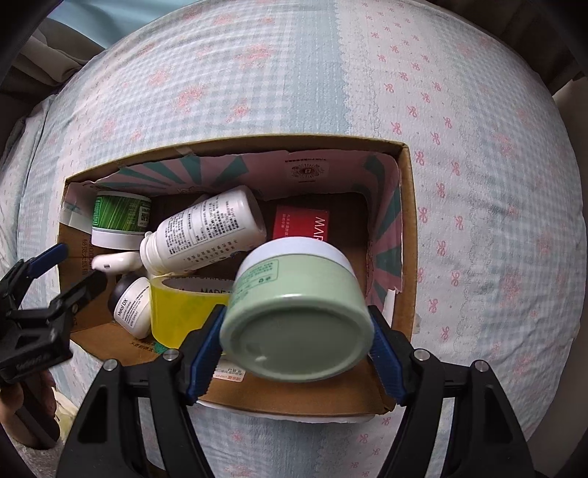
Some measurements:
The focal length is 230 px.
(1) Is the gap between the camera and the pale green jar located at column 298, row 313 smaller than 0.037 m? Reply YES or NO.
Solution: NO
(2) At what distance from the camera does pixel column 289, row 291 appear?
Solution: 0.080 m
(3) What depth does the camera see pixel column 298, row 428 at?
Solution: 0.204 m
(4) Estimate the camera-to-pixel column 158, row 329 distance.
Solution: 0.133 m
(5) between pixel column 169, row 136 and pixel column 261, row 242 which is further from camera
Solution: pixel column 169, row 136
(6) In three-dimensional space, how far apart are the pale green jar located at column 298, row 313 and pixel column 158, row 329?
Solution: 0.116 m
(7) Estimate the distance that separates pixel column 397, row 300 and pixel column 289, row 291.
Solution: 0.071 m
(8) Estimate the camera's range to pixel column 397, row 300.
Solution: 0.116 m
